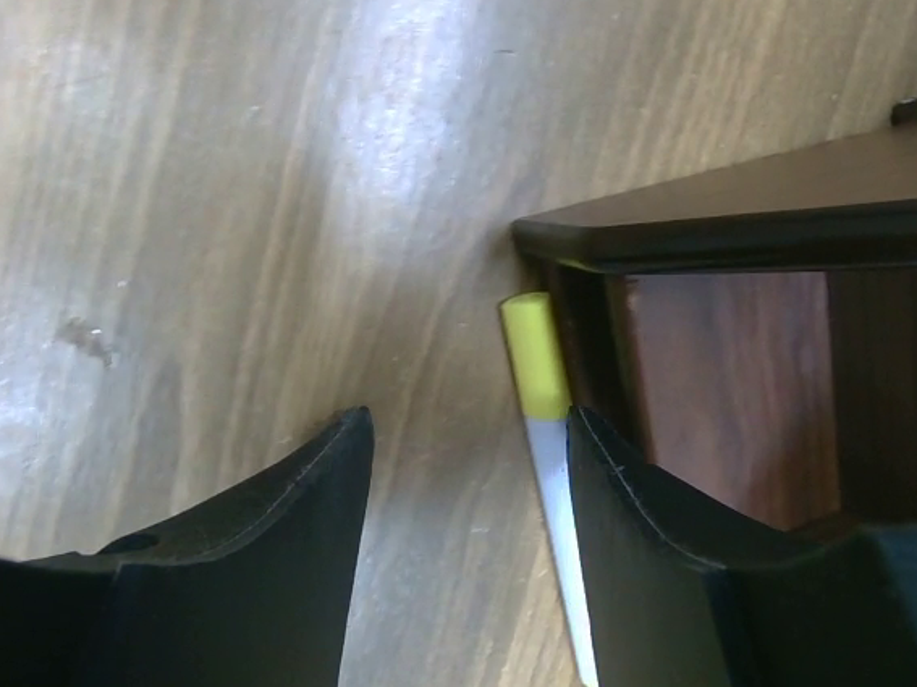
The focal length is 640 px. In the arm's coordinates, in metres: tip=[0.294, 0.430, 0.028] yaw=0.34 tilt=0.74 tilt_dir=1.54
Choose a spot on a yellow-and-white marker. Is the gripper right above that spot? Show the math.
Yellow-and-white marker: at (540, 379)
Spot straight below the gripper: (453, 407)
Gap right in the picture ≈ 0.020 m
Gap up in the picture ≈ 0.008 m
Picture right, in the arm's axes = (cos(yaw), sin(yaw)) = (cos(0.34), sin(0.34)) = (0.943, 0.333)
Picture up, in the arm's axes = (-sin(yaw), cos(yaw)) = (-0.333, 0.943)
Move = gap right * picture right + gap up * picture up = 0.020 * (0.943, 0.333) + 0.008 * (-0.333, 0.943) = (0.016, 0.014) m
New position = tip + move = (0.294, 0.430) + (0.016, 0.014) = (0.310, 0.444) m
Length of the move = sqrt(0.016^2 + 0.014^2) = 0.021 m
Lined up (within 0.02 m)? 0.021 >= 0.02, so no
